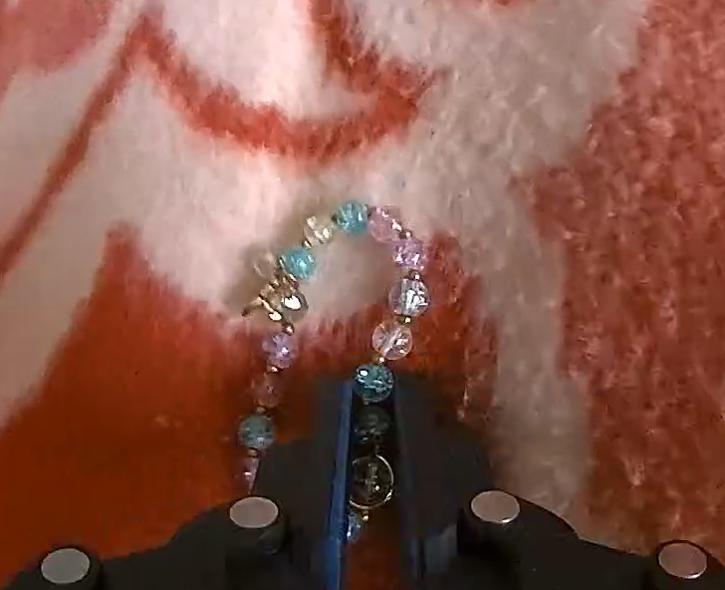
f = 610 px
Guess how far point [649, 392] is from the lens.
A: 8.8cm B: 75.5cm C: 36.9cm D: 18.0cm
A
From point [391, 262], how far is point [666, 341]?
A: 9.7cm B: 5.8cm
B
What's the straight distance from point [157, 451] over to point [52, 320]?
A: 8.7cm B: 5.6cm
B
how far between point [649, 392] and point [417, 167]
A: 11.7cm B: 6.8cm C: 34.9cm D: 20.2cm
B
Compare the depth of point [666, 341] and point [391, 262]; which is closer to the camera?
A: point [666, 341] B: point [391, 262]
A
